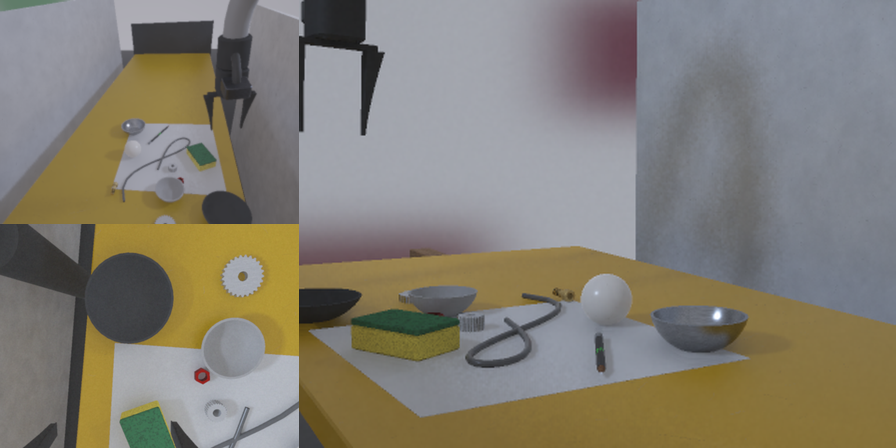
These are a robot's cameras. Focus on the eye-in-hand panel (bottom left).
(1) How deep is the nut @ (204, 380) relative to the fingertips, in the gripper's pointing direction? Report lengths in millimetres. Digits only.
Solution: 196
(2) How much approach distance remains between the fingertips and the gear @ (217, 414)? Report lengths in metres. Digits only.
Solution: 0.194
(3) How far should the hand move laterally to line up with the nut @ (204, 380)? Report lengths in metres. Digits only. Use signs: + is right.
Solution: 0.113
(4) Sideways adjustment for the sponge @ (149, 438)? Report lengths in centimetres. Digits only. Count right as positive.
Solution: 3.6
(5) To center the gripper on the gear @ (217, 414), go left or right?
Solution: right
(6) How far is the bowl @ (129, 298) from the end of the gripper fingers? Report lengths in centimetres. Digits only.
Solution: 22.2
